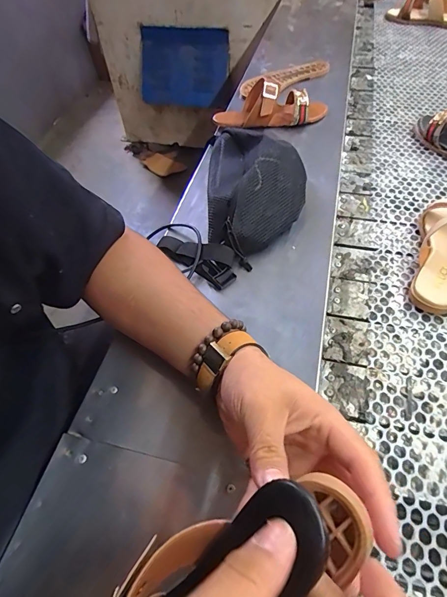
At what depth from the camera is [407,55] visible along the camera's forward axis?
0.97 m

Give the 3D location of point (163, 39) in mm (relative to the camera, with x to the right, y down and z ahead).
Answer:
(-269, -1158, 1624)

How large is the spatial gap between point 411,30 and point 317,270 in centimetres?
103.9

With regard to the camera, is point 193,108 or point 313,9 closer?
point 313,9

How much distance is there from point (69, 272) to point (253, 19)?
5.180ft

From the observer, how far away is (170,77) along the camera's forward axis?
169.2 cm

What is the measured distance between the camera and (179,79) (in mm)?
1683

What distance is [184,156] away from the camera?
2012 mm

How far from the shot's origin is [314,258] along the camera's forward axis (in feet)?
1.65

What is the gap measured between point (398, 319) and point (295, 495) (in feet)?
1.10

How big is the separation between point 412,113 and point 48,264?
0.81 metres

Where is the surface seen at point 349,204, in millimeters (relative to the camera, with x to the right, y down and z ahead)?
(210, -157, 607)

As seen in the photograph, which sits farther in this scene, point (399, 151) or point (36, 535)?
point (399, 151)

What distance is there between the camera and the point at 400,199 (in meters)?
0.60

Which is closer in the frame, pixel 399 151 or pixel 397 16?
pixel 399 151

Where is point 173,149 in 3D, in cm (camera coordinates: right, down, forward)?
(-28.1, -83.3, 202.7)

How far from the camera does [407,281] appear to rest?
0.50 meters

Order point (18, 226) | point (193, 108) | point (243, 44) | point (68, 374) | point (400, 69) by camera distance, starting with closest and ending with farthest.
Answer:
point (18, 226) → point (68, 374) → point (400, 69) → point (243, 44) → point (193, 108)

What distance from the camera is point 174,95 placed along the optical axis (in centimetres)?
172.1

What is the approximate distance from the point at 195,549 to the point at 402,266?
0.45 meters

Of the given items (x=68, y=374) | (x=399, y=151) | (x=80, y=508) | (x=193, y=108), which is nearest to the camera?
(x=80, y=508)

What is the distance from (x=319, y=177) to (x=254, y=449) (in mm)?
491

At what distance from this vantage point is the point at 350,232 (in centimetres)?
56.4
